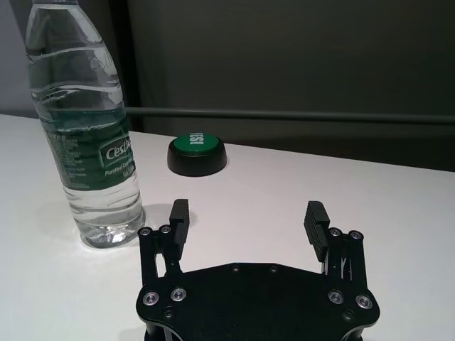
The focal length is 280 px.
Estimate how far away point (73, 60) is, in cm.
18.8
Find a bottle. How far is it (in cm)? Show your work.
Location: (73, 78)
Edges: (45, 131), (124, 109)
Size in pixels = √((124 - 45)² + (131 - 109)²) = 82 px
Physical size ≈ 6.0 cm
Distance = focal length × physical size / size in pixels = 280 × 6.0 / 82 = 20.5 cm
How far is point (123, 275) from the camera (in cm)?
24.3
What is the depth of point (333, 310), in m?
0.10
